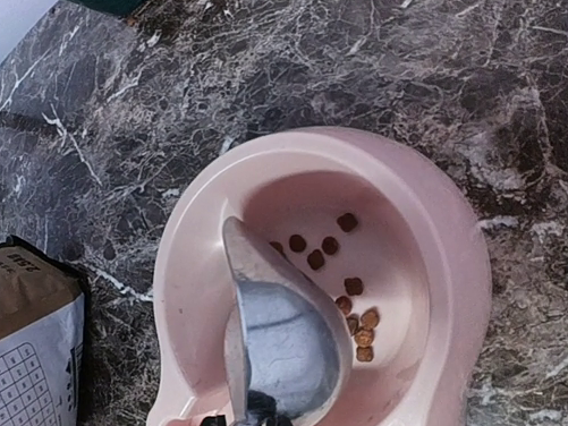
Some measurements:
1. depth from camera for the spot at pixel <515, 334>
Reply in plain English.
The spot at pixel <515, 334> appears at a camera distance of 5.7 inches.
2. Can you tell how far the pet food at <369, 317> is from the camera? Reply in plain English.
From the lens, the pet food at <369, 317> is about 6.6 inches away.
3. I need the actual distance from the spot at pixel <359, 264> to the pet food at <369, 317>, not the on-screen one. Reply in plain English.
The segment joining the spot at pixel <359, 264> and the pet food at <369, 317> has a length of 1.0 inches.
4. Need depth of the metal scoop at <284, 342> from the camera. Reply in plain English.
The metal scoop at <284, 342> sits 3.8 inches from the camera.
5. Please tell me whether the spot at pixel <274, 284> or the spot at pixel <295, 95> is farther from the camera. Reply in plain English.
Comparing how far the spot at pixel <274, 284> and the spot at pixel <295, 95> are from the camera, the farther is the spot at pixel <295, 95>.
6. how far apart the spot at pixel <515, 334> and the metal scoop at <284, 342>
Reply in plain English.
A straight line from the spot at pixel <515, 334> to the metal scoop at <284, 342> would be 4.5 inches long.
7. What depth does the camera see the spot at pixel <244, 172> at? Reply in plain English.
The spot at pixel <244, 172> sits 6.6 inches from the camera.
